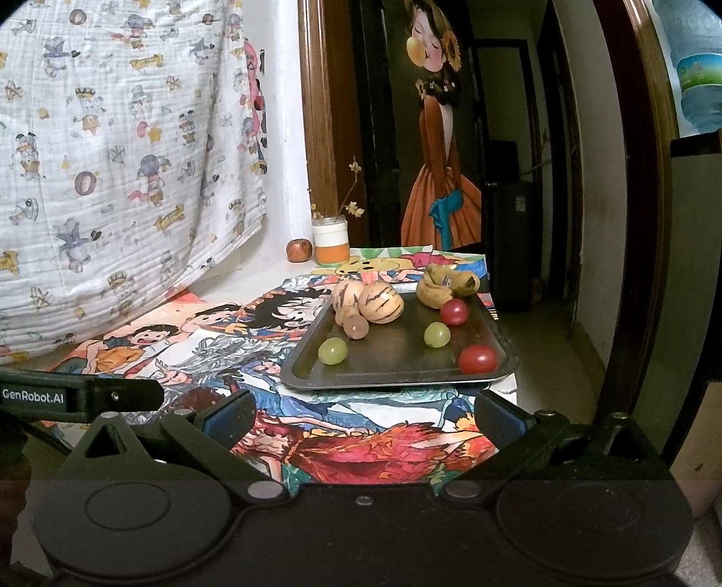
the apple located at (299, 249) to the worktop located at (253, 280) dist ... 17.5 centimeters
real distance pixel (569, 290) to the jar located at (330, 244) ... 217.7 centimeters
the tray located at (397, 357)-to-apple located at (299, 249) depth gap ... 50.4 centimeters
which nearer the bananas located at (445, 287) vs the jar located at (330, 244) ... the bananas
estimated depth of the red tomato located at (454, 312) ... 37.3 centimeters
